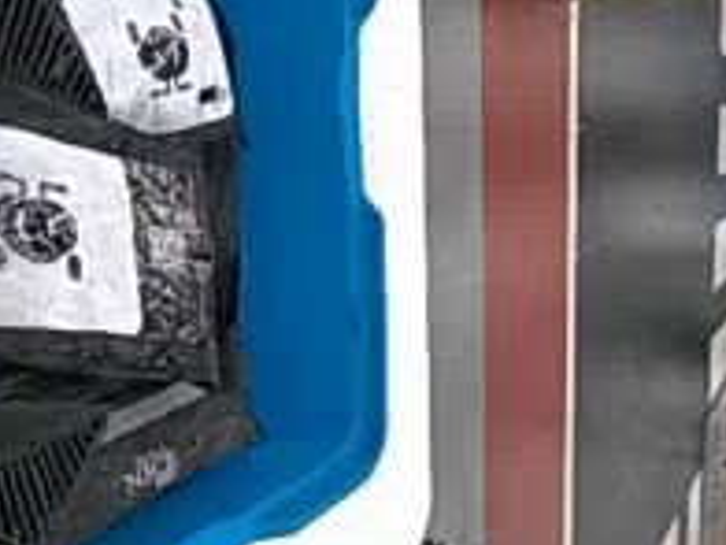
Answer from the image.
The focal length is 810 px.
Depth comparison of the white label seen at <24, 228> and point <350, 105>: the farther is point <350, 105>.
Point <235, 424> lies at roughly 13.3 inches from the camera.
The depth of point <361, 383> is 14.1 inches.
